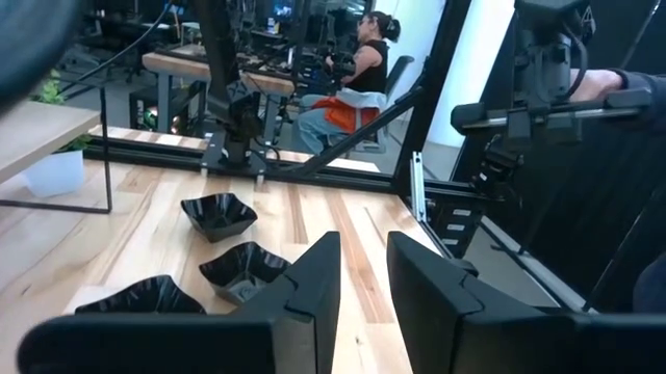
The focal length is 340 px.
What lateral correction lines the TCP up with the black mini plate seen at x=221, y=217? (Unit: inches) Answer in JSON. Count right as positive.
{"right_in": -7.3}
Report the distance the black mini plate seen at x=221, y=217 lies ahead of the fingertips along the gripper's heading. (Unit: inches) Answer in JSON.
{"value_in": 14.7}
